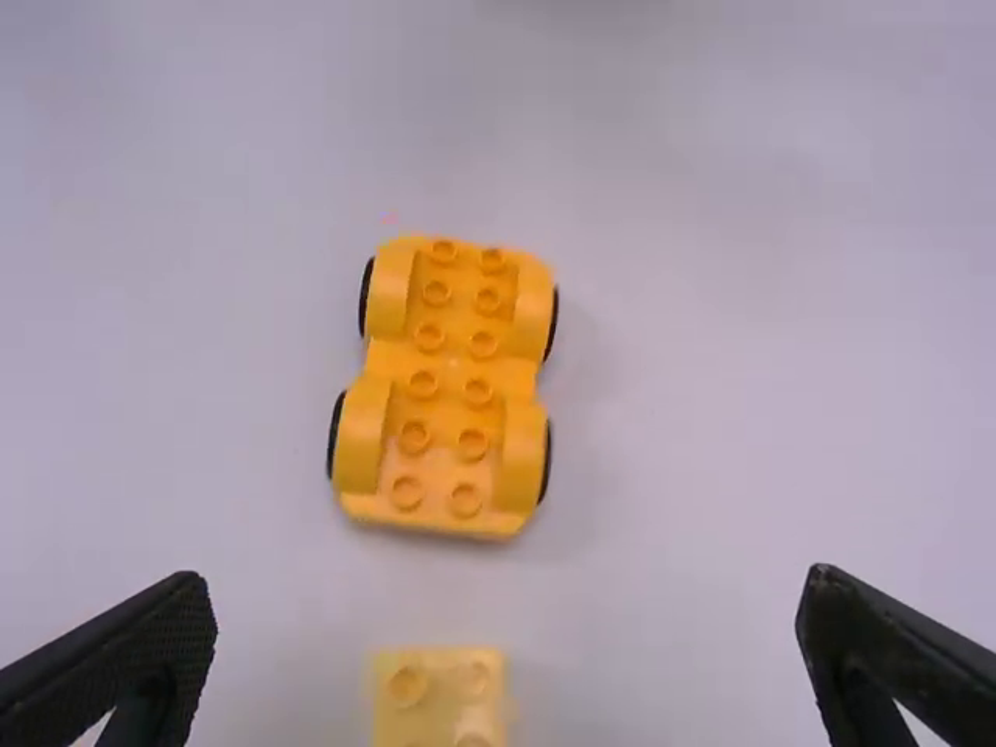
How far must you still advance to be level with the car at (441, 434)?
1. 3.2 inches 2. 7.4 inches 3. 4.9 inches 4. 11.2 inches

1.

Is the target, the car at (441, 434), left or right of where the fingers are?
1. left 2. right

1.

